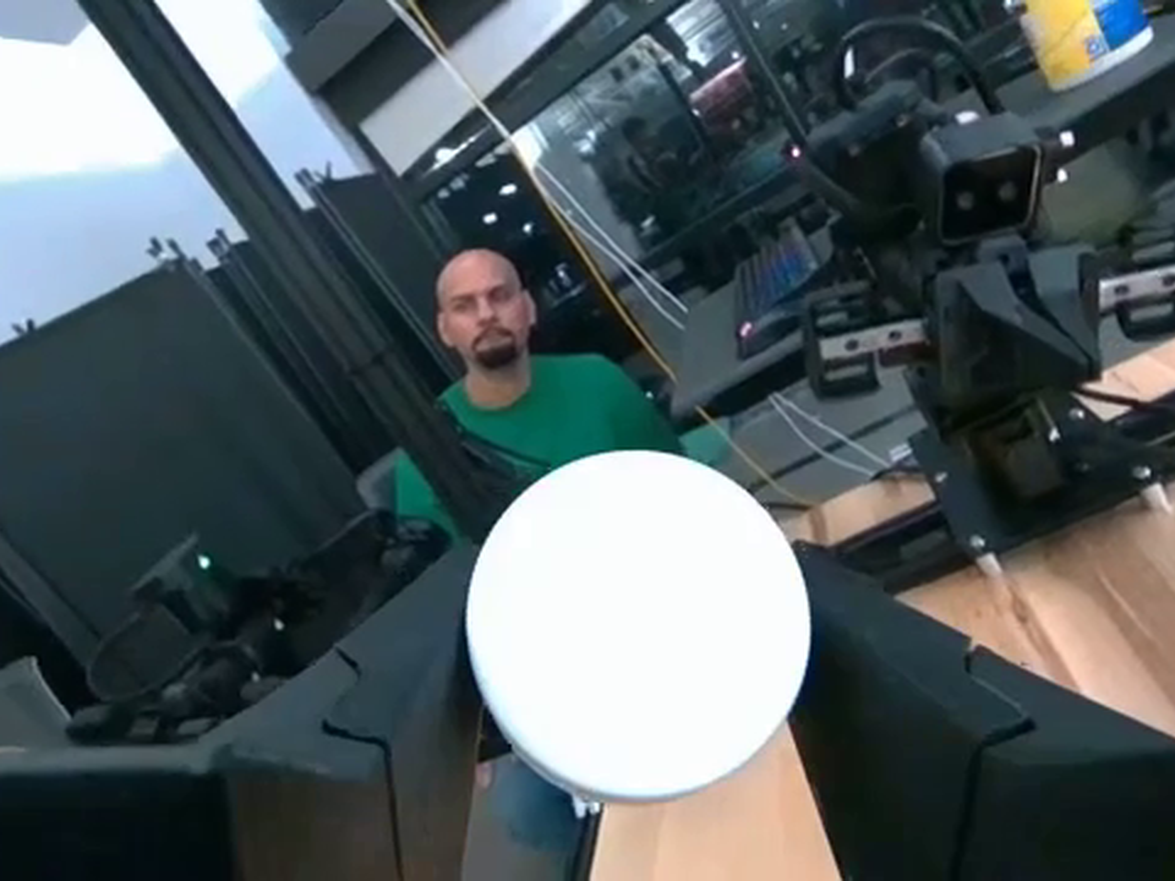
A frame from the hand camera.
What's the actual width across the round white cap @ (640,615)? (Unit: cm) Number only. 3.5
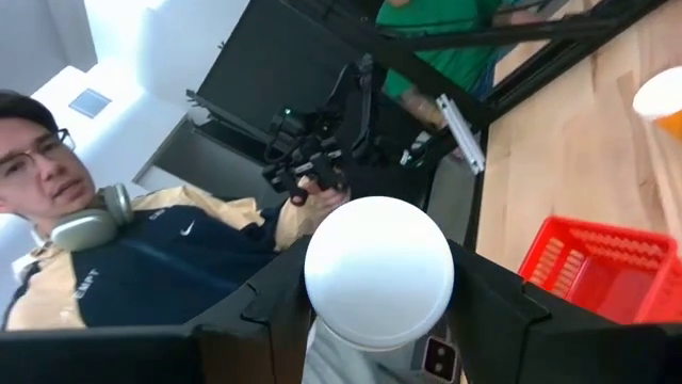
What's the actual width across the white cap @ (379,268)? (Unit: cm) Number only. 3.5
